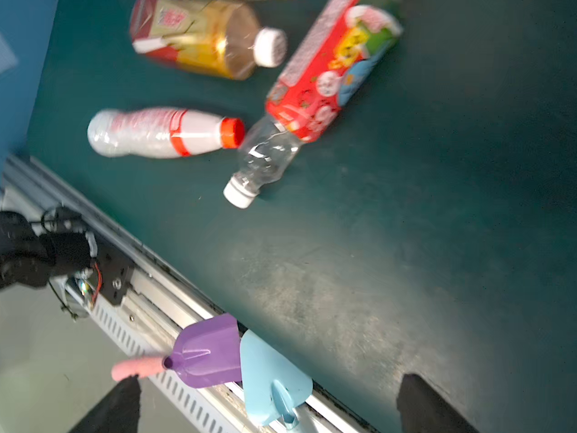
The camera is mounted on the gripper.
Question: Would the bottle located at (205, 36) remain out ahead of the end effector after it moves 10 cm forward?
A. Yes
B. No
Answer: A. Yes

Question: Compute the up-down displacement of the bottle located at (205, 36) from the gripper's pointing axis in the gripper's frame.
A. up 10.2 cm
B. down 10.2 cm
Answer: A. up 10.2 cm

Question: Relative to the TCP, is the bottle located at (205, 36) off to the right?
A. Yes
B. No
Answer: B. No

